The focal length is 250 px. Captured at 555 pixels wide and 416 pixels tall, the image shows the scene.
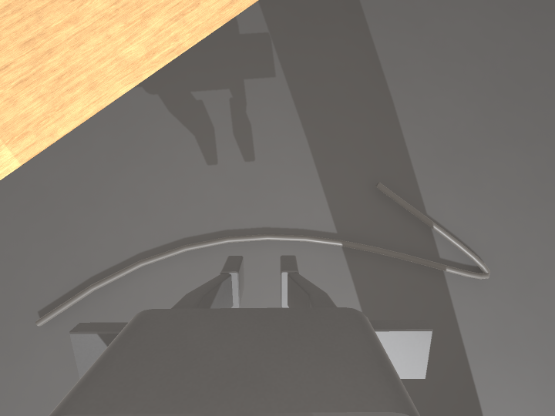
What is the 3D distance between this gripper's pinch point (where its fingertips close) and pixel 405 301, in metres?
0.151

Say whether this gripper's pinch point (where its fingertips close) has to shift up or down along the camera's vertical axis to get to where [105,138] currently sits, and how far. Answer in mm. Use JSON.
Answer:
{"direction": "up", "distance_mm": 105}

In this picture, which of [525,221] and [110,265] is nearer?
[110,265]

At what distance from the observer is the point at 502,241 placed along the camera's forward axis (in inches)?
9.63

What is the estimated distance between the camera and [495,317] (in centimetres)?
23.3

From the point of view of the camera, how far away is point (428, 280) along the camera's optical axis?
0.768 feet

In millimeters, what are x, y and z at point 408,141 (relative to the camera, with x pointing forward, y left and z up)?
(255, -132, 67)

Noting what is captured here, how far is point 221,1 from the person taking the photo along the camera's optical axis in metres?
1.270

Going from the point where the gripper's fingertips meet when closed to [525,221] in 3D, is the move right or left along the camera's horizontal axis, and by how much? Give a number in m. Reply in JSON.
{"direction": "right", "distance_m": 0.253}

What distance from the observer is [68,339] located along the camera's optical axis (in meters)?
0.207

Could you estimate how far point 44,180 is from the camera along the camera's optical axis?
8.89 inches

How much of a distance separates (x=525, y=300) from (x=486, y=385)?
0.086 meters

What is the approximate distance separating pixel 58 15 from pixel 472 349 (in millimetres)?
1871

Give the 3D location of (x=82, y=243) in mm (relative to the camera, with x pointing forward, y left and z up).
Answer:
(220, 169, -31)

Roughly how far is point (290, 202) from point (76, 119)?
1.329 m

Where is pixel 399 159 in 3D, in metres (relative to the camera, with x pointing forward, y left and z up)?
(0.251, -0.121, 0.048)

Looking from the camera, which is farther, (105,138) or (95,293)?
(105,138)

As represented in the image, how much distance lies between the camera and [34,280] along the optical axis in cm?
21.3

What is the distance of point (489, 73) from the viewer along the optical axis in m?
0.274

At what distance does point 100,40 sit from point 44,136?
1.707 ft

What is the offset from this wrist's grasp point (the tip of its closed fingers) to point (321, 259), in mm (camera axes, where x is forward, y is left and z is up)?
(72, -49, -7)

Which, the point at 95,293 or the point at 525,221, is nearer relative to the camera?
the point at 95,293

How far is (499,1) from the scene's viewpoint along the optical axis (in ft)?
0.950

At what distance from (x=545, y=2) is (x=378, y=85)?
9.25 inches

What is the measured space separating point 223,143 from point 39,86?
144.1cm
